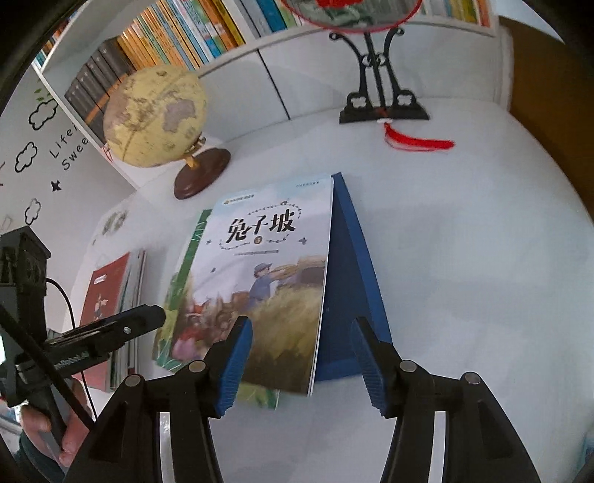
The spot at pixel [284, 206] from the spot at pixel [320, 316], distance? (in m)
roughly 0.130 m
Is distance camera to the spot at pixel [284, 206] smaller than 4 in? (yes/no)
no
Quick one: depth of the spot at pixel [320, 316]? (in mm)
roughly 178 mm
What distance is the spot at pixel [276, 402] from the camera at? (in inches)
roughly 6.3 in
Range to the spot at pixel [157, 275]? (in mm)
roughly 304 mm
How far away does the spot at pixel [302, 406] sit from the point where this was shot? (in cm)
roughly 16.1 cm
